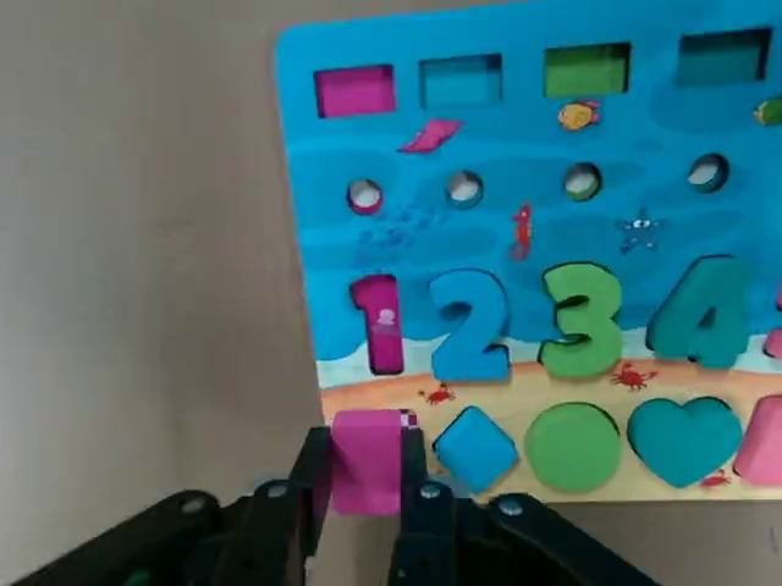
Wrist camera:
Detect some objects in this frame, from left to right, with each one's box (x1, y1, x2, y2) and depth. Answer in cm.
blue puzzle board: [276, 0, 782, 407]; 14.0 cm
pink puzzle piece: [331, 410, 402, 515]; 14.5 cm
pink number one: [351, 275, 403, 375]; 15.6 cm
blue number two: [430, 270, 510, 381]; 15.4 cm
blue diamond block: [434, 407, 519, 493]; 16.5 cm
green circle block: [524, 403, 622, 493]; 16.4 cm
green number three: [539, 262, 622, 377]; 14.8 cm
teal heart block: [628, 397, 743, 488]; 16.1 cm

